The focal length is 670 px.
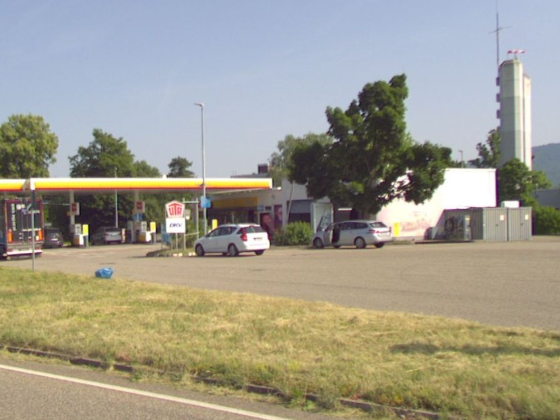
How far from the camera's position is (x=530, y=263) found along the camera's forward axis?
22117 millimetres

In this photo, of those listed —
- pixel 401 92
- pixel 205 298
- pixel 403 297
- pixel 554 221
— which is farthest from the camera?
pixel 554 221

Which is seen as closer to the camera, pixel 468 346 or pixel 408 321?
pixel 468 346

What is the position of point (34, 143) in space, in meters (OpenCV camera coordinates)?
(-28.44, -7.60, 75.13)

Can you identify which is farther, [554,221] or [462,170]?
[554,221]

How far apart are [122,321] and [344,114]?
3236 cm

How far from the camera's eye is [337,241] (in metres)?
36.9

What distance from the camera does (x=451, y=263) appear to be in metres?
22.8

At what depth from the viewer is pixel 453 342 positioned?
25.7ft

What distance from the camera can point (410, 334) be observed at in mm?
8206

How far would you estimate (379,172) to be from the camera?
4295cm

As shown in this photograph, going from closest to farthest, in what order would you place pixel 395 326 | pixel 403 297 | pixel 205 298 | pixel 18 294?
1. pixel 395 326
2. pixel 205 298
3. pixel 18 294
4. pixel 403 297

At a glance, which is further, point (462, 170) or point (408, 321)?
point (462, 170)

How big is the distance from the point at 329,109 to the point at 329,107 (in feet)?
0.84

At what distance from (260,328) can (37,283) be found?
7.82m

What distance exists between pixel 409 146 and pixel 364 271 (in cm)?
2106

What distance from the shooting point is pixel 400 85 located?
4163cm

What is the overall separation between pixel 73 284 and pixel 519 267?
13.1 m

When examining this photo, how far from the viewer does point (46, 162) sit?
75.6 metres

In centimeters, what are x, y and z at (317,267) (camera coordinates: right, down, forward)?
(117, 186, 2295)

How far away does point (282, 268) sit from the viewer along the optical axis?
22.7 m

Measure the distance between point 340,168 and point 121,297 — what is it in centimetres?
2928

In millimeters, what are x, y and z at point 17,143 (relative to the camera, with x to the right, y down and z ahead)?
(-28893, -7262, 70923)
